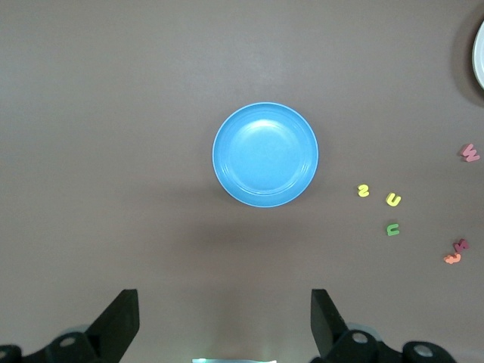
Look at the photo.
wrist cam says up or down from the gripper axis for the blue plate at x=265, y=156?
Answer:
Up
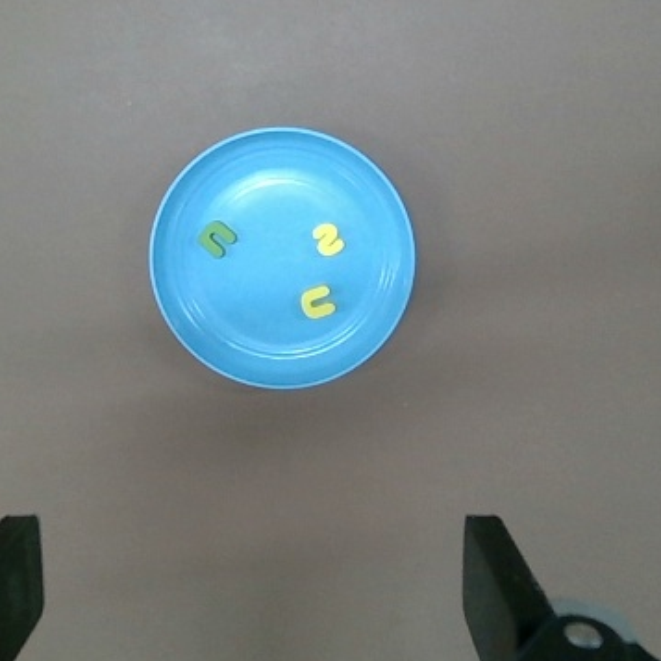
wrist cam says up or down from the gripper axis for the blue plate at x=284, y=234?
Answer:
Up
